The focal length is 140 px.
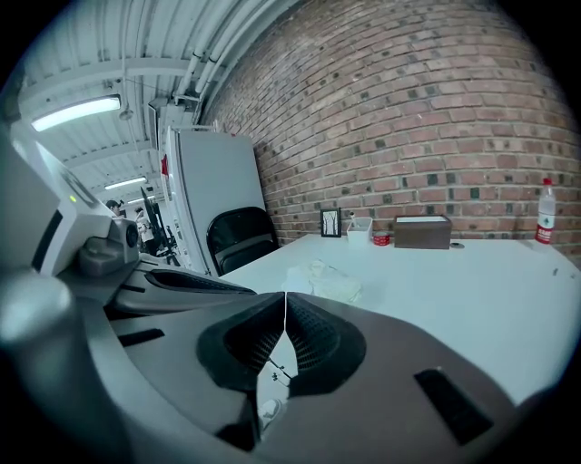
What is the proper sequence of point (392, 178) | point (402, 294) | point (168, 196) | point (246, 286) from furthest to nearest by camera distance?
point (168, 196)
point (392, 178)
point (246, 286)
point (402, 294)

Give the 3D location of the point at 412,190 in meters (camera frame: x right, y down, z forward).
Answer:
(0.480, -0.144, 0.417)

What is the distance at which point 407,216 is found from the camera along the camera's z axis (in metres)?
0.456

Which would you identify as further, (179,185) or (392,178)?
(179,185)

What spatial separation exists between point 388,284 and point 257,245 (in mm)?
718

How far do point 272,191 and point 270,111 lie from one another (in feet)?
1.863

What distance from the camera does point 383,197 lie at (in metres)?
0.505

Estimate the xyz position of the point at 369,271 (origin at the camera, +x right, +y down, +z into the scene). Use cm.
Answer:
(22.4, 12.3, 34.4)

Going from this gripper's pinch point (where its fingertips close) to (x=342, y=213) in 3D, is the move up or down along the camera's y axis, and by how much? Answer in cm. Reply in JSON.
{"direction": "up", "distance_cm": 12.5}

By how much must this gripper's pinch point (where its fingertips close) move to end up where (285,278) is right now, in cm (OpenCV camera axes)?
(-0.4, 10.6, 30.6)

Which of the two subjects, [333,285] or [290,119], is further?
[290,119]

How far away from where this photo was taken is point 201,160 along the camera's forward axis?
25.11 inches

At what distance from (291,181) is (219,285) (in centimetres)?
80.0

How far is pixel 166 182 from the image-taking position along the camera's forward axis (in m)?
0.881

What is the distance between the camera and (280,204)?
3.117 ft

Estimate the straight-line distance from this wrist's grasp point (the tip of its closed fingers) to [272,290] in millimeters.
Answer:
286

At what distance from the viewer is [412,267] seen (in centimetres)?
29.2

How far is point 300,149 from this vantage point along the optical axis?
71.0 cm

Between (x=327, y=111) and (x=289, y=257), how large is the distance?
725mm

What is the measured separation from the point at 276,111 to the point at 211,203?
717 millimetres

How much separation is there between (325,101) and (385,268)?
30.44 inches

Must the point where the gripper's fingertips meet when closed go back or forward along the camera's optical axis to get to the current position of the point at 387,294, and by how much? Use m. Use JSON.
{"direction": "forward", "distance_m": 0.137}

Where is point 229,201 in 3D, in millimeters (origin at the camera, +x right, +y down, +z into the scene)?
(-352, -154, 762)

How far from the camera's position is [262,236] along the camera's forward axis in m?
0.879

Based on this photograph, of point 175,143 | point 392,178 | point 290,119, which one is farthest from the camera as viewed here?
point 290,119

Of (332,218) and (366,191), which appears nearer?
(366,191)

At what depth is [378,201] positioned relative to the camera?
1.728 ft
